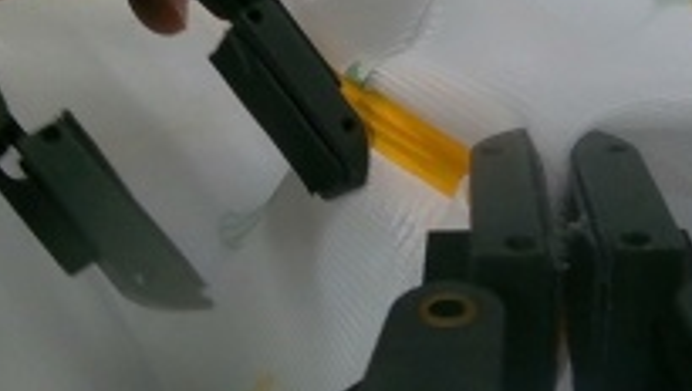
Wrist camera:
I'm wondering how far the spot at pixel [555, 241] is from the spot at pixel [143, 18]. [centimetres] Straight line: 13.9 centimetres.
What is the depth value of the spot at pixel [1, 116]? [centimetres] The spot at pixel [1, 116] sits about 13.4 centimetres away.
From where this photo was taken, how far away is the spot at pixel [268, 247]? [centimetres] Looks like 22.1 centimetres.
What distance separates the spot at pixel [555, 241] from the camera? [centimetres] Approximately 8.2 centimetres.
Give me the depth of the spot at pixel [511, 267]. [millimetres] 76 millimetres, roughly.
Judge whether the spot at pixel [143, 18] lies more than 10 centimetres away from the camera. Yes
